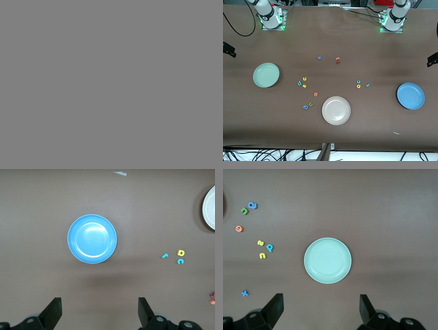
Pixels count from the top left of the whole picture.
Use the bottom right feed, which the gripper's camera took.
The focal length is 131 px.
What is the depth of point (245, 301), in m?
0.612
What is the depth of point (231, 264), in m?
0.584
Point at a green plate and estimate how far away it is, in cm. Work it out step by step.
Location: (327, 260)
Edges: (305, 254), (350, 267)
Span in pixels = sqrt((350 - 305)^2 + (267 - 254)^2) = 47 px
Real span ≈ 19.8 cm
Depth = focal length * real span / span in pixels = 131 * 19.8 / 47 = 55.2 cm
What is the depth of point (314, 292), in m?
0.595
